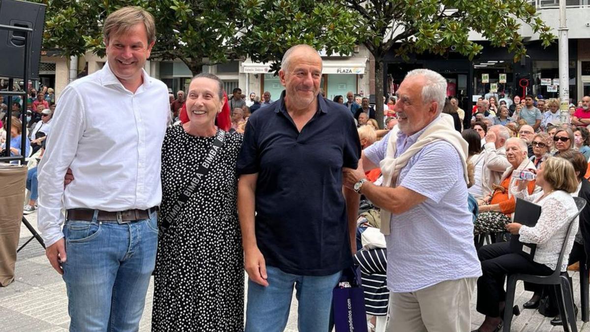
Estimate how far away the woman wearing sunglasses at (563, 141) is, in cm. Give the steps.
Edges: (563, 127), (563, 152)
Actual size ≈ 26.9 cm
Size in pixels = 152 − 127 = 25 px
Focal length ≈ 620 px
Depth = focal length × actual size / size in pixels = 620 × 26.9 / 25 = 667.1 cm
